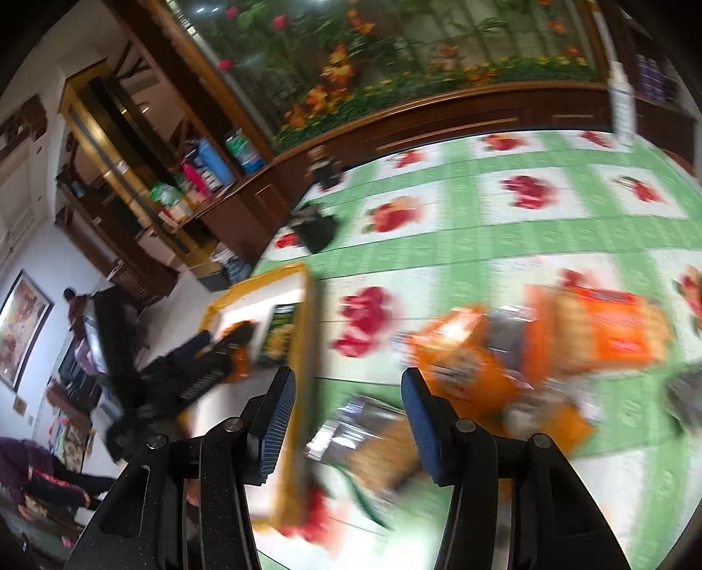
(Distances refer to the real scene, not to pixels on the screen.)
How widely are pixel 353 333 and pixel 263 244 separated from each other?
147.0 cm

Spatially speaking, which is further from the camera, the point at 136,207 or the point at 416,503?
the point at 136,207

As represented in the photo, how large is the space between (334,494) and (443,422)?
0.538ft

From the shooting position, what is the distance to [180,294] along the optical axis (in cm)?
291.5

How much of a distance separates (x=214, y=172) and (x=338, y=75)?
1001 mm

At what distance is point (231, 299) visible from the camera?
379mm

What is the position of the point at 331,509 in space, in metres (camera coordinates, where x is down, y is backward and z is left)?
(0.170, -0.173, 0.012)

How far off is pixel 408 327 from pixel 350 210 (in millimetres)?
279

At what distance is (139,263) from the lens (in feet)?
9.34

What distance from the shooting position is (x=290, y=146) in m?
1.23

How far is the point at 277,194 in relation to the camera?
141.0cm

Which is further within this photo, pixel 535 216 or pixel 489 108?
pixel 489 108

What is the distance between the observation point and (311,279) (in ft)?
1.06

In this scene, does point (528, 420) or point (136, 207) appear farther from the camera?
point (136, 207)

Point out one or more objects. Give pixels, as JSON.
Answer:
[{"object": "white bottle", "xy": [621, 105]}]

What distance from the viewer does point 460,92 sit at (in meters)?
0.79

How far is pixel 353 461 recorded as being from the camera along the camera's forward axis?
0.16m

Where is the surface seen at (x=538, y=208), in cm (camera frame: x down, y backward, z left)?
(-11.7, -25.8, -23.9)
